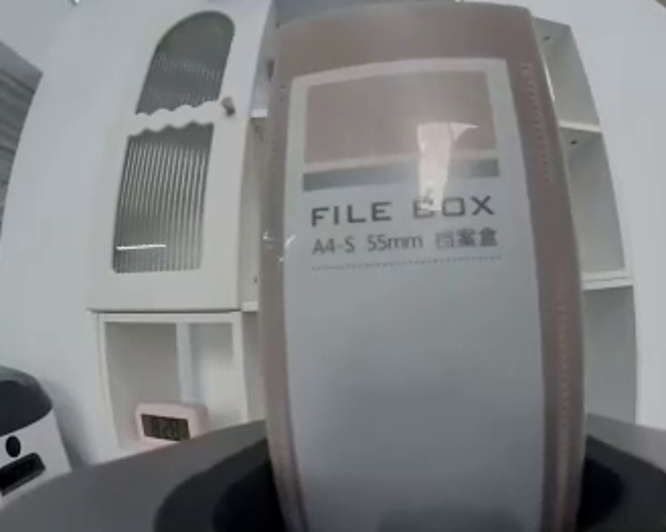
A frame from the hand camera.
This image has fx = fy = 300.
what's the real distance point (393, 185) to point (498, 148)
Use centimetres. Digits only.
2.5
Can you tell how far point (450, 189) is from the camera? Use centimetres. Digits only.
5.9
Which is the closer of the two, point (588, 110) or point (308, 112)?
point (308, 112)
